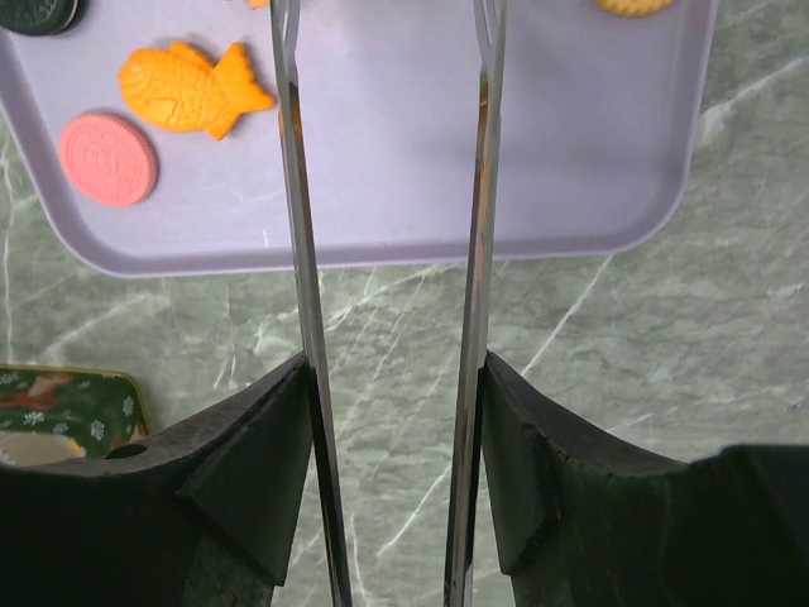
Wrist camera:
### From the camera's perspective, if the gripper moves sideways to knock the orange round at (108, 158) aside, is the gripper side closest to the orange round its right or left? Format: JSON
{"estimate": "left"}

### If you faced the camera, which of your ears, right or left, would be nearer to the tray at (602, 94)? Format: JSON
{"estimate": "left"}

